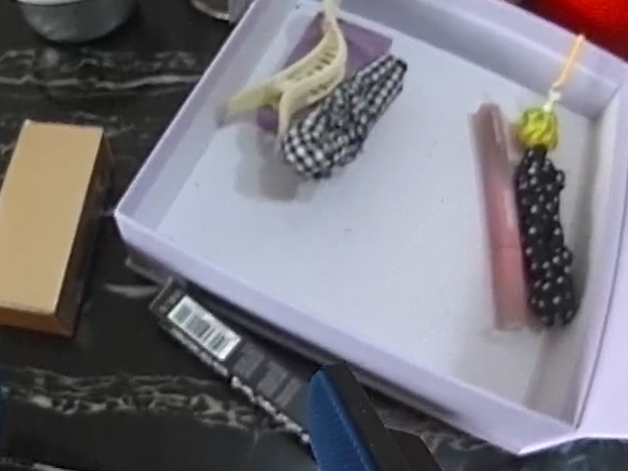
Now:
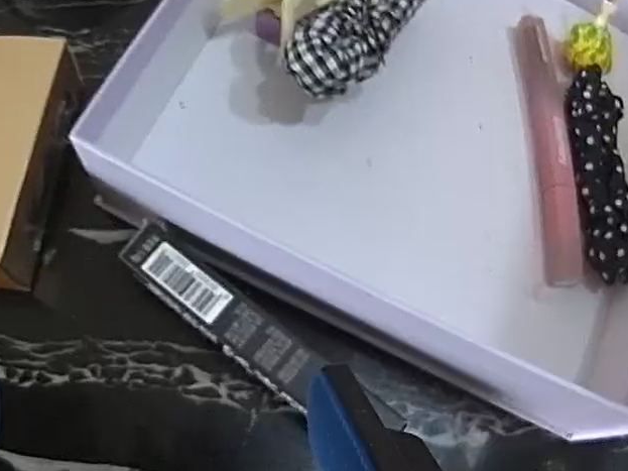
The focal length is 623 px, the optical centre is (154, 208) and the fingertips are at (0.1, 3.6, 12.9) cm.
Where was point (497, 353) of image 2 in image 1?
[455, 381]
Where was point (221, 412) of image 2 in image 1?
[229, 432]
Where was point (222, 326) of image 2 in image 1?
[232, 362]
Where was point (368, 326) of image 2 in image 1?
[347, 361]
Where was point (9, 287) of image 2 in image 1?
[55, 332]
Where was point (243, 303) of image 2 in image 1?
[248, 344]
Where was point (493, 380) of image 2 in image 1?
[451, 404]
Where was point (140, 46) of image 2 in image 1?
[168, 139]
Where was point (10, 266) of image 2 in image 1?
[62, 315]
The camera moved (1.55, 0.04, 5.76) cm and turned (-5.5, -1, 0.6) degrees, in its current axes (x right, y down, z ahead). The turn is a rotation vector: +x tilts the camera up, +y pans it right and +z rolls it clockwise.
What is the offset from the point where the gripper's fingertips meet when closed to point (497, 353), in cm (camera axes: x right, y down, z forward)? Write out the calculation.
Same point in image 1: (455, 381)
Lens distortion: too large to triangulate
Depth ≈ 16.2 cm
Right of the camera ≈ 10.2 cm
Down from the camera ≈ 4.3 cm
From the fingertips = (right, down, depth) − fingertips = (10.2, 4.3, 16.2) − (0.1, 3.6, 12.9) = (10.1, 0.7, 3.3) cm
Would the fingertips close on that exact spot? no
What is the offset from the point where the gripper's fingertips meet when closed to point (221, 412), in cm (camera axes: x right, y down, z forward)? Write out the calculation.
Same point in image 1: (229, 432)
Lens distortion: too large to triangulate
Depth ≈ 22.1 cm
Right of the camera ≈ 2.5 cm
Down from the camera ≈ 7.5 cm
From the fingertips = (right, down, depth) − fingertips = (2.5, 7.5, 22.1) − (0.1, 3.6, 12.9) = (2.4, 3.9, 9.2) cm
Would the fingertips close on that exact spot? no
